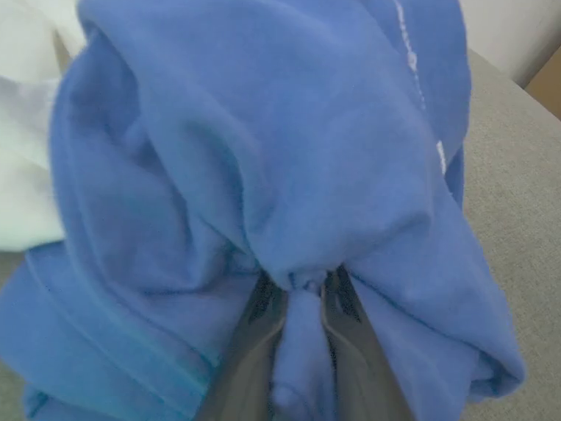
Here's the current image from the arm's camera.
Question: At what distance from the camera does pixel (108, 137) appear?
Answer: ~3.4 inches

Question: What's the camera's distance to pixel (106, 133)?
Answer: ~3.4 inches

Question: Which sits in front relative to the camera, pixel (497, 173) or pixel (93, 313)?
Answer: pixel (93, 313)

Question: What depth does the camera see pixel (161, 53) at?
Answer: ~3.1 inches

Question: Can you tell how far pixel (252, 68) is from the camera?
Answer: ~3.3 inches

